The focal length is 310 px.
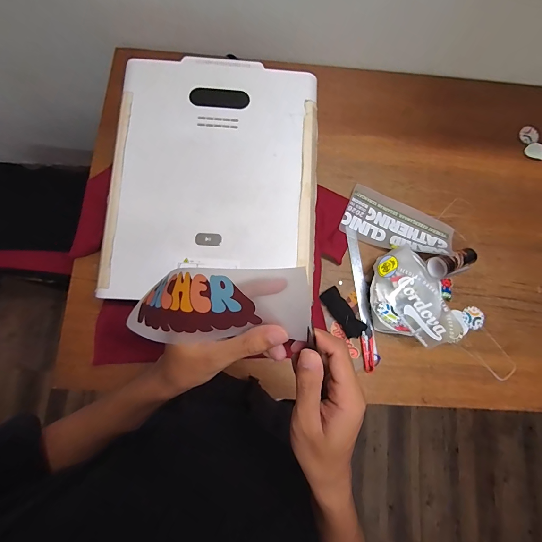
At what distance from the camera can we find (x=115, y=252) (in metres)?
0.58

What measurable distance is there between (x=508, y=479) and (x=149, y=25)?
2.70m

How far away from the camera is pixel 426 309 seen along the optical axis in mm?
721

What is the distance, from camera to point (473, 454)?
1.45 meters

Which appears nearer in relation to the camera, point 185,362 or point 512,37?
point 185,362

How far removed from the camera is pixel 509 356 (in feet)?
2.46

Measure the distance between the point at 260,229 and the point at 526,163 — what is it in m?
0.81

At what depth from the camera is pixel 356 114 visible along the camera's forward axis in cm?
85.8

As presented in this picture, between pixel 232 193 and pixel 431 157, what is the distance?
1.924 ft

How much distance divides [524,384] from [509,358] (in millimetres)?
76

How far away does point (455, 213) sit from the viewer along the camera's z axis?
31.96 inches

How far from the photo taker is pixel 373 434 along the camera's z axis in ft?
4.74

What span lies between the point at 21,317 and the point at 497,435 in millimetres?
2329

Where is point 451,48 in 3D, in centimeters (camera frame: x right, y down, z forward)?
(51.7, -63.7, 88.4)

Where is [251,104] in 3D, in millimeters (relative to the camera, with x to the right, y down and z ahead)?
(-41, -348, 644)

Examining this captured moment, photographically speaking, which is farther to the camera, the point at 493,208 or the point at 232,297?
the point at 493,208

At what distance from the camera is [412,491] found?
55.29 inches

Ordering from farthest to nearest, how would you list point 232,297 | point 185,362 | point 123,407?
point 123,407
point 185,362
point 232,297

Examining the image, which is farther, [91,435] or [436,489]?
[436,489]

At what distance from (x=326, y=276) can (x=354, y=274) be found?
2.97 inches

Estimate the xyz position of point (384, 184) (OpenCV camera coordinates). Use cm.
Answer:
(30.2, -22.9, 82.1)

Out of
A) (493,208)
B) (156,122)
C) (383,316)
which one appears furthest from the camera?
(493,208)

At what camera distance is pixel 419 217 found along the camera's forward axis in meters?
0.81
